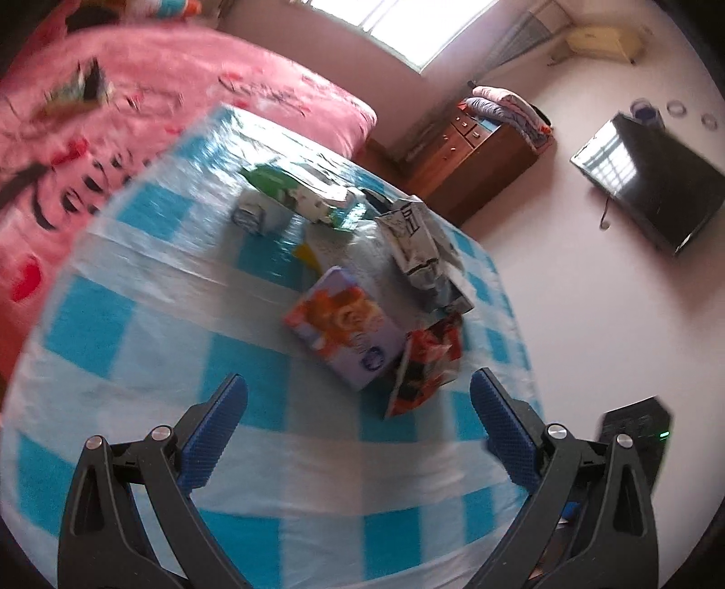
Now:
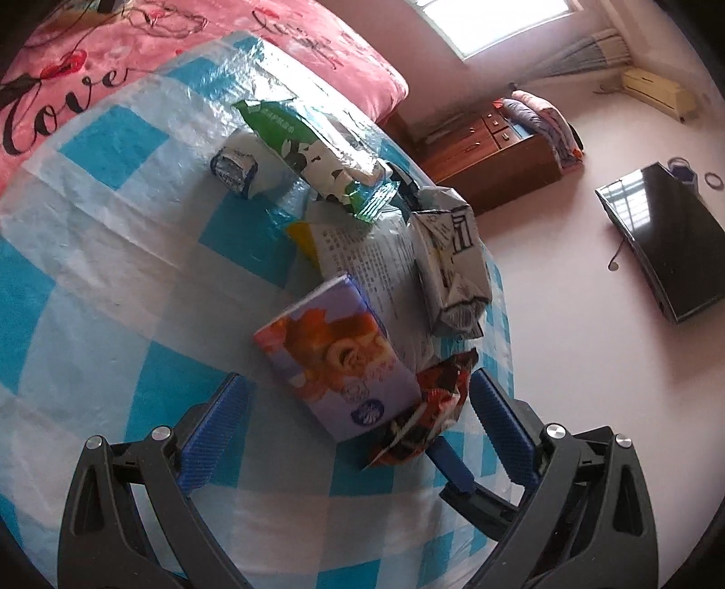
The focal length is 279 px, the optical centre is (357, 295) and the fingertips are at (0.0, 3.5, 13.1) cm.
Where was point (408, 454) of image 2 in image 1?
[416, 394]
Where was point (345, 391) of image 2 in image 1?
[353, 344]
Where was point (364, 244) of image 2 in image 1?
[349, 247]
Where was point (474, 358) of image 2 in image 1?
[458, 318]
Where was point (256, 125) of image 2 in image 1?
[257, 183]
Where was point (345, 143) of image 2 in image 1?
[320, 182]
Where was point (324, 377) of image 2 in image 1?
[336, 336]
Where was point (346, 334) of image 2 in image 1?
[344, 302]
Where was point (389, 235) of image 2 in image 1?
[367, 240]
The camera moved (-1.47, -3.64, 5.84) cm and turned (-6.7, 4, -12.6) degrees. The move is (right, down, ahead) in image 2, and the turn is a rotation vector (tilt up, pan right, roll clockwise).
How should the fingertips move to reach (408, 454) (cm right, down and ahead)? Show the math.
Match in image 1: (416, 394)
Lens distortion: too large to triangulate
Depth ≈ 13.9 cm
Right of the camera ≈ 2.9 cm
Down from the camera ≈ 9.1 cm
Offset = (right, down, depth) - fingertips = (2.9, 9.1, 13.9) - (0.0, 3.5, 13.1) = (2.9, 5.6, 0.8) cm
Is that point where the fingertips would close? no
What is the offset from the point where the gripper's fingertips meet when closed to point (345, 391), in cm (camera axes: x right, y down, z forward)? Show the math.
Match in image 1: (353, 344)
Lens distortion: small
Corrected for the turn = (353, 344) rotated by (6.7, -4, 12.6) degrees = (327, 307)
Shift in y = 307 - 391 = -84 px
Pixels from centre = 307 - 295 = 12 px
Depth = (focal length · move down - pixels from centre · move ahead) / shift = (279 · (-3.64) - 12 · 5.84) / (-84) = (-1015.56 - 70.08) / (-84) = -1085.64 / (-84) = 12.9 cm
Right of the camera ≈ -0.6 cm
Down from the camera ≈ 4.7 cm
Offset = (right, down, depth) - fingertips = (-0.6, 4.7, 12.9) - (0.0, 3.5, 13.1) = (-0.6, 1.2, -0.2) cm
Is that point where the fingertips would close? maybe
